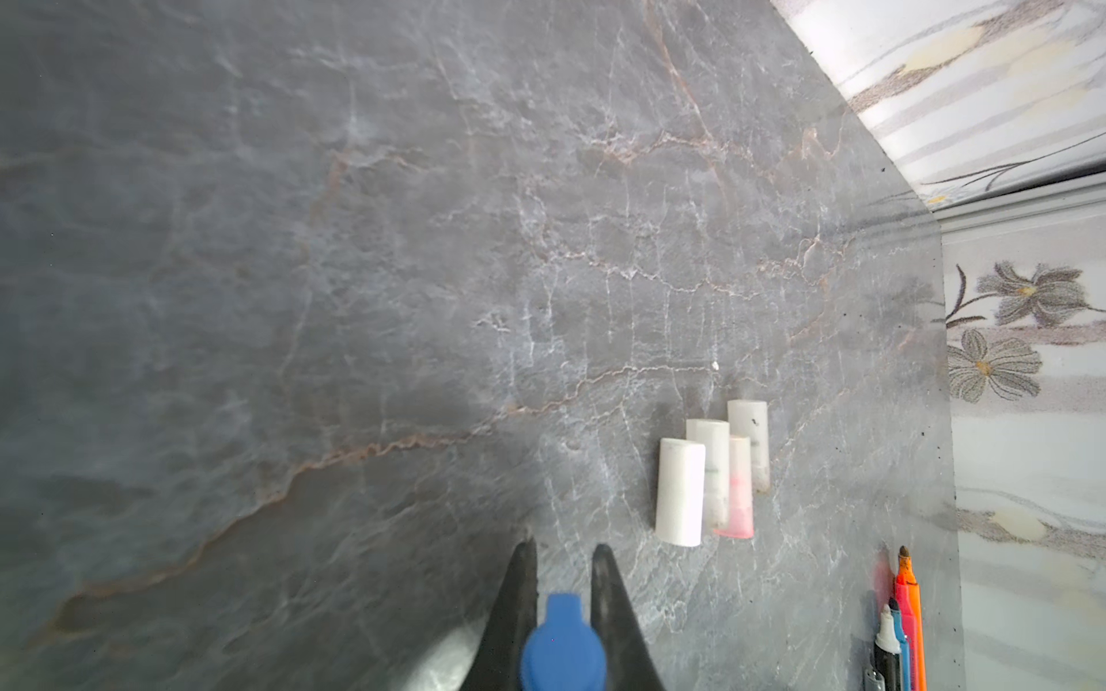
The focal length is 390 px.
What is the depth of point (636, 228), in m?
0.138
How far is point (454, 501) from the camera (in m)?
0.092
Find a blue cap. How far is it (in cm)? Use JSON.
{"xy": [562, 653], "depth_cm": 6.3}
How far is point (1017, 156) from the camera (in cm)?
46.7
